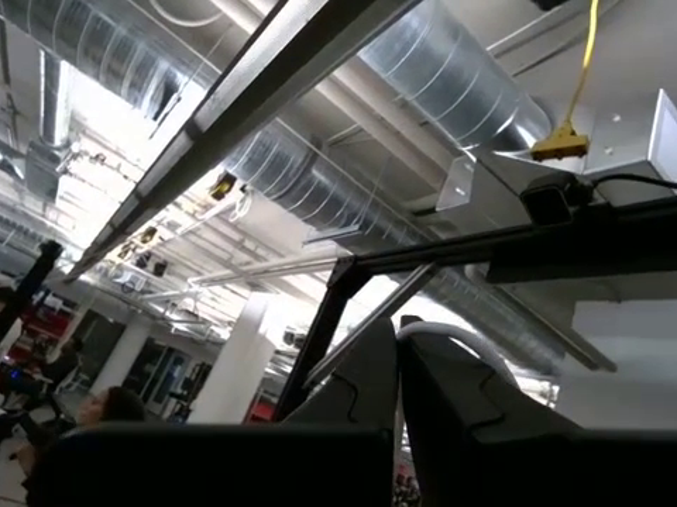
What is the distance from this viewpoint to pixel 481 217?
2.107m

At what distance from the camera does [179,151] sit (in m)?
2.077

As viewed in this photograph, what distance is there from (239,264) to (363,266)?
4.993 metres

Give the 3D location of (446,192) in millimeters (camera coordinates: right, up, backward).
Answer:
(532, 302, -2244)

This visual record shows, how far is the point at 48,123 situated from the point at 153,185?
1.978 meters

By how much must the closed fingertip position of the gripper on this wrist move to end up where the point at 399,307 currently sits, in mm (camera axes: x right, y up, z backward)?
(80, -62, -580)

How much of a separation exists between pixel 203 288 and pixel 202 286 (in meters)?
0.035

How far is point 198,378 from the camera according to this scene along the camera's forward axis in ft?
17.925

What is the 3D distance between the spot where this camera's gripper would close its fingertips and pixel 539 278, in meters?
0.460

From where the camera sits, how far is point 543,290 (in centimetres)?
351.3

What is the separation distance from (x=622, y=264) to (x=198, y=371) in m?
5.610

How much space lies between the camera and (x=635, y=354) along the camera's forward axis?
324.0cm

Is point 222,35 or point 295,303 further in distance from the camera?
point 295,303

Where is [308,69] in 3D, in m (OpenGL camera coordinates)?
(-0.084, 0.515, -1.284)

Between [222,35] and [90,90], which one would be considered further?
[90,90]

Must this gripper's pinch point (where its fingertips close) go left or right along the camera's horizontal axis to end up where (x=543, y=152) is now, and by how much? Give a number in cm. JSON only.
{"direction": "right", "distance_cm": 41.4}

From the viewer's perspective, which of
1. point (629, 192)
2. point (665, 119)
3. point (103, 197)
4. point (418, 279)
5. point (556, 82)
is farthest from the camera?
point (103, 197)

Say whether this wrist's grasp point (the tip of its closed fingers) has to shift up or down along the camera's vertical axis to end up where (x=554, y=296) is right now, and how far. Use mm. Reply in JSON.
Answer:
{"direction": "down", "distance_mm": 323}

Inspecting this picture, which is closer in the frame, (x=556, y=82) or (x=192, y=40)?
(x=556, y=82)

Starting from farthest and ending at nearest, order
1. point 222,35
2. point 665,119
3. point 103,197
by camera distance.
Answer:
point 103,197 > point 222,35 > point 665,119

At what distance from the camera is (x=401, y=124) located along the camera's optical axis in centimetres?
240.6

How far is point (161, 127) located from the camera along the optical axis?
2.623 m

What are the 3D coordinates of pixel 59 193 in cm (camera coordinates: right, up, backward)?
(-300.1, 64.5, -497.4)

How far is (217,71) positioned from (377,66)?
1.271 meters

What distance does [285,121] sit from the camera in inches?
111.46

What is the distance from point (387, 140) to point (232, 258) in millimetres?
3522

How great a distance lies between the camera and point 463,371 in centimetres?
7.4
